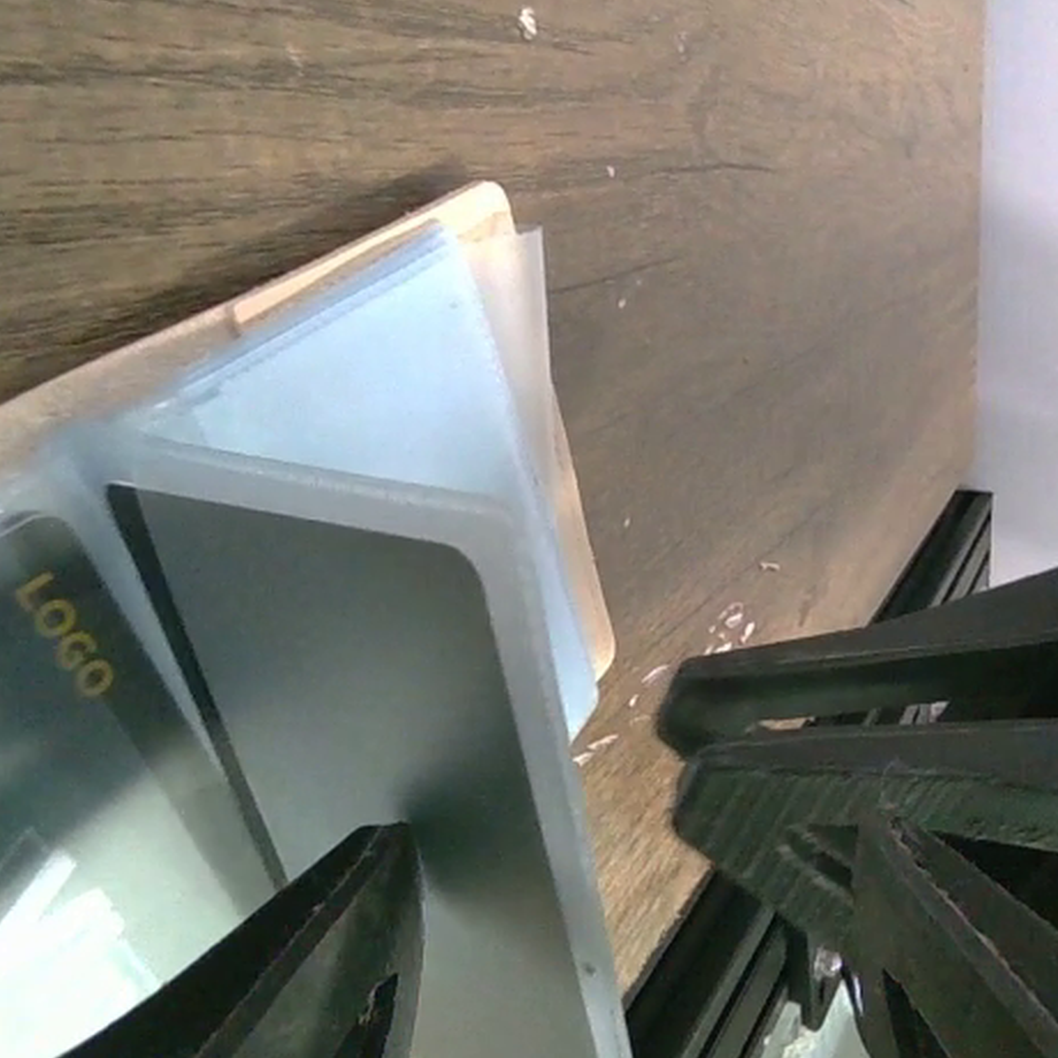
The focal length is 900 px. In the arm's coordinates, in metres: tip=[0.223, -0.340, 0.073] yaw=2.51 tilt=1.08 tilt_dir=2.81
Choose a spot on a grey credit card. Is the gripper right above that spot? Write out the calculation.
Grey credit card: pixel (325, 700)
Going straight down, the gripper lands at: (240, 759)
Offset right in the picture ≈ -0.018 m, after correcting for the viewing angle (in raw pixels, the point is right of the landing spot)
Offset up in the picture ≈ 0.021 m
Picture right, in the arm's axes = (cos(yaw), sin(yaw)) = (cos(2.51), sin(2.51)) = (-0.807, 0.590)
Picture up, in the arm's axes = (-sin(yaw), cos(yaw)) = (-0.590, -0.807)
Move = offset right · picture right + offset up · picture up = -0.018 · (-0.807, 0.590) + 0.021 · (-0.590, -0.807) = (0.002, -0.028) m
New position = tip + move = (0.223, -0.340) + (0.002, -0.028) = (0.225, -0.368) m
Length of the move = √(0.002² + (-0.028)²) = 0.028 m
Lined up (within 0.02 m)? 0.028 ≥ 0.02, so no
